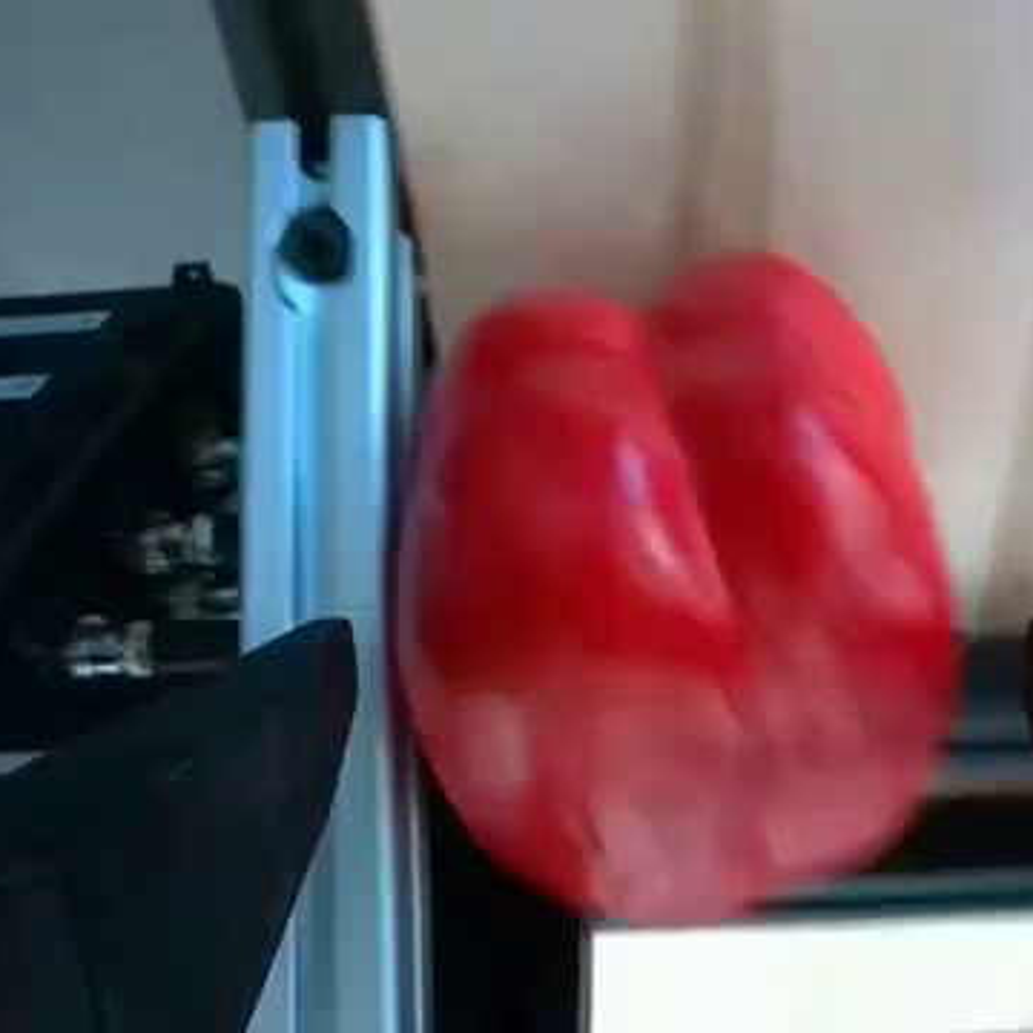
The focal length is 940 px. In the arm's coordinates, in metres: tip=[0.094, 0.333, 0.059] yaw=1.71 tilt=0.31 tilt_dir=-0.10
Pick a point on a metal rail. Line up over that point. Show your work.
Metal rail: at (348, 431)
Where the gripper would land: (719, 676)
Error right in the picture ~ -0.053 m
Error up in the picture ~ 0.009 m
Picture right, in the arm's axes = (cos(yaw), sin(yaw)) = (cos(1.71), sin(1.71)) = (-0.139, 0.990)
Picture up, in the arm's axes = (-sin(yaw), cos(yaw)) = (-0.990, -0.139)
Move = error right * picture right + error up * picture up = -0.053 * (-0.139, 0.990) + 0.009 * (-0.990, -0.139) = (-0.002, -0.054) m
Target = tip + move = (0.094, 0.333) + (-0.002, -0.054) = (0.092, 0.279) m
Length of the move = sqrt((-0.002)**2 + (-0.054)**2) = 0.054 m
Lined up already (within 0.02 m)? 0.054 >= 0.02, so no
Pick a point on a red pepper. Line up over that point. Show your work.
Red pepper: at (670, 575)
Where the gripper would land: (719, 676)
Error right in the picture ~ -0.006 m
Error up in the picture ~ 0.014 m
Picture right, in the arm's axes = (cos(yaw), sin(yaw)) = (cos(1.71), sin(1.71)) = (-0.139, 0.990)
Picture up, in the arm's axes = (-sin(yaw), cos(yaw)) = (-0.990, -0.139)
Move = error right * picture right + error up * picture up = -0.006 * (-0.139, 0.990) + 0.014 * (-0.990, -0.139) = (-0.013, -0.008) m
Target = tip + move = (0.094, 0.333) + (-0.013, -0.008) = (0.081, 0.325) m
Length of the move = sqrt((-0.013)**2 + (-0.008)**2) = 0.015 m
Lined up already (within 0.02 m)? 0.015 < 0.02, so yes
